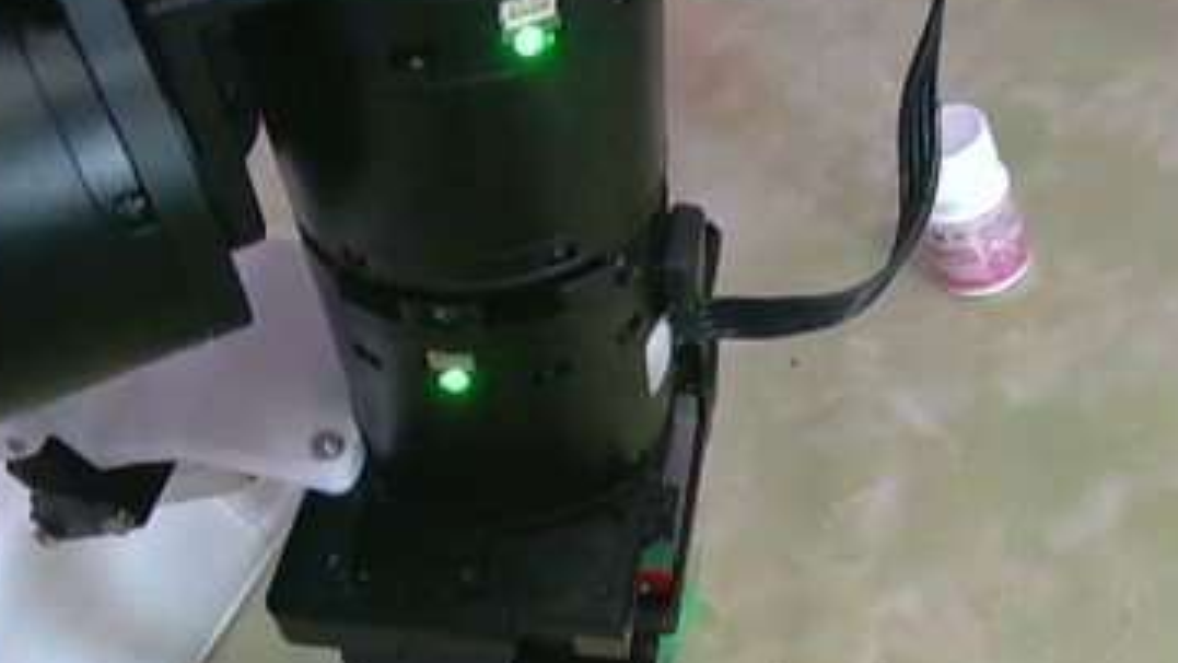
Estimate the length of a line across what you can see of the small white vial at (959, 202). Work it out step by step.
Actual size ≈ 2.3 cm
Opposite edges: (932, 212), (1010, 186)
Size in pixels = sqrt((1010 - 932)^2 + (212 - 186)^2) = 82 px
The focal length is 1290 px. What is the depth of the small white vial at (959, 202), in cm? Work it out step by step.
Distance = focal length * actual size / size in pixels = 1290 * 2.3 / 82 = 36.2 cm
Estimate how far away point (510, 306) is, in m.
0.178
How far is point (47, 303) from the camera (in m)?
0.139
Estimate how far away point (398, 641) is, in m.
0.210
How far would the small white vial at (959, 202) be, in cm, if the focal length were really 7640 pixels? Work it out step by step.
Distance = focal length * actual size / size in pixels = 7640 * 2.3 / 82 = 214.3 cm
